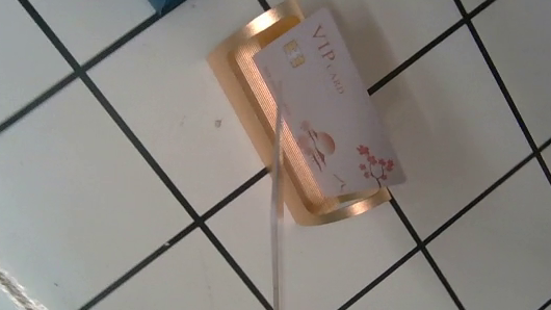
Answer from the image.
Please, the length of the card? Report lengths in inches. Number only.
Answer:
3.4
